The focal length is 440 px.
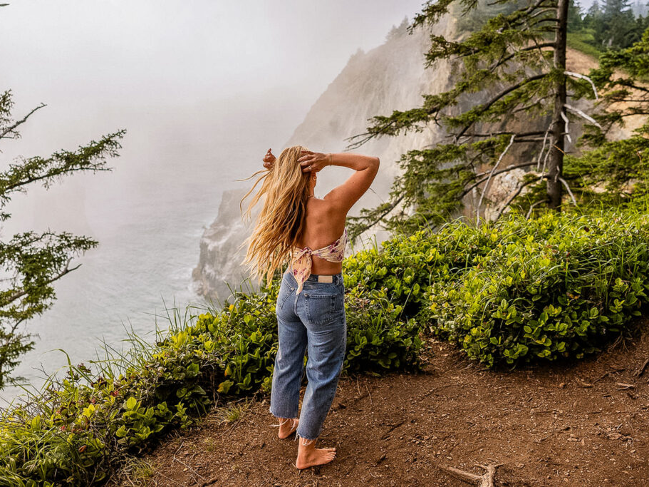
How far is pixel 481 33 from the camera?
230 inches

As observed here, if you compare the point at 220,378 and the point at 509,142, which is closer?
the point at 220,378

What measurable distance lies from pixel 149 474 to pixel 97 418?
1.49 feet

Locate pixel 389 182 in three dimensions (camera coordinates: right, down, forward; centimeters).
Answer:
(372, -351, 2517)

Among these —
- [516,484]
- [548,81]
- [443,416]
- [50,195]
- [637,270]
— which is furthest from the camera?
[50,195]

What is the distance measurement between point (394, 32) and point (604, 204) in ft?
106

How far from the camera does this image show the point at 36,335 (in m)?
10.0

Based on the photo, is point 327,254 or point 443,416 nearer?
point 327,254

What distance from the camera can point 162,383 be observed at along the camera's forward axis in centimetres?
270

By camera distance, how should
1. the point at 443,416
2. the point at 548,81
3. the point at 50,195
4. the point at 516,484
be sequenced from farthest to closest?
1. the point at 50,195
2. the point at 548,81
3. the point at 443,416
4. the point at 516,484

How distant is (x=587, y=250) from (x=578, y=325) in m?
0.65

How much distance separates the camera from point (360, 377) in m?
2.95

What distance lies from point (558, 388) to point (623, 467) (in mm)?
707

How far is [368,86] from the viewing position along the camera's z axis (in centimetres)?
3339

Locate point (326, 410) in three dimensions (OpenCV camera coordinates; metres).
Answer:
(0.01, 0.82, 2.18)

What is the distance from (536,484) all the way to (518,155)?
710 inches

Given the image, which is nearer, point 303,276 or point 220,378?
point 303,276

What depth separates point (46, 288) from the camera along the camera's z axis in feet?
30.1

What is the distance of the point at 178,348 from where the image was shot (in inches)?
115

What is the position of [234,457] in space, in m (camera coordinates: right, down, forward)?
(-0.48, 1.15, 2.39)

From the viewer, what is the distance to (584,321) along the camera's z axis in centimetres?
285

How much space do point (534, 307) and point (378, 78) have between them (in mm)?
32758

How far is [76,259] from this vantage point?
161ft
